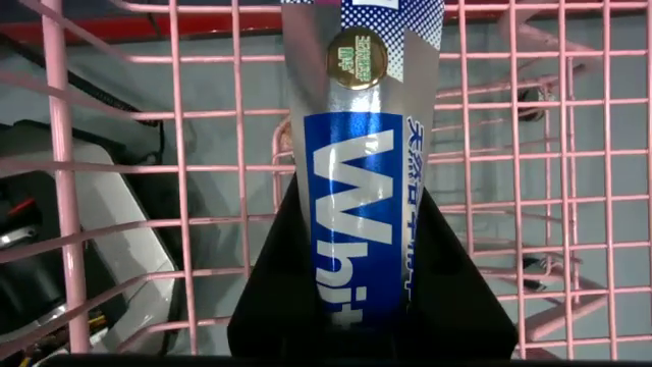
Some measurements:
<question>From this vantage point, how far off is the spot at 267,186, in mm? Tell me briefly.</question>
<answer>I'd estimate 751 millimetres.</answer>
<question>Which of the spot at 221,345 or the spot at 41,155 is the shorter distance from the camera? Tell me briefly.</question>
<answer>Closer: the spot at 41,155</answer>
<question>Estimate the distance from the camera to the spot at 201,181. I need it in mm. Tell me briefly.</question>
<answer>About 762 millimetres.</answer>
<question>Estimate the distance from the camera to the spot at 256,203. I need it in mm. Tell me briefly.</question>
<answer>It's 771 millimetres away.</answer>
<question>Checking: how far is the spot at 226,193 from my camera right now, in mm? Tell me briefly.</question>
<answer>The camera is 767 millimetres from the spot at 226,193.</answer>
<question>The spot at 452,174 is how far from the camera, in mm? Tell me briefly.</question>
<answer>752 millimetres from the camera.</answer>
